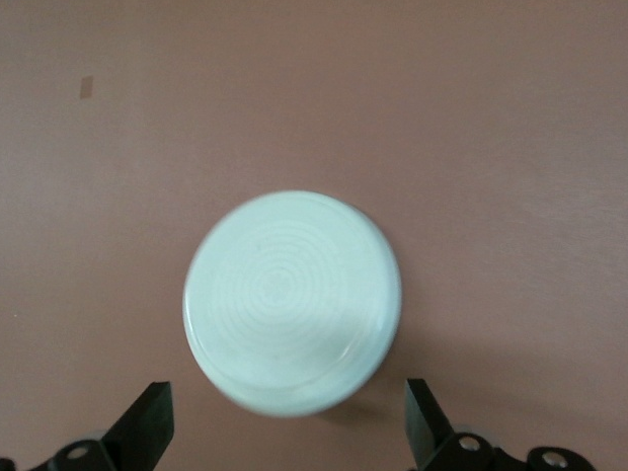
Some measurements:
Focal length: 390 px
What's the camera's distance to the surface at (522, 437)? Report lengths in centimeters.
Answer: 26.1 cm
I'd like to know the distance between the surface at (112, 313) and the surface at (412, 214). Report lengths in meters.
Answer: 0.355 m
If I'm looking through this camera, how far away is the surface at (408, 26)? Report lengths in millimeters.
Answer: 325 mm
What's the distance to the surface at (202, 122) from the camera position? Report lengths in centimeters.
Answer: 41.6 cm
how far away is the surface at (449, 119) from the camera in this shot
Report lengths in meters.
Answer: 0.303 m
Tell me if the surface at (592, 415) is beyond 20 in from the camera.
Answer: no
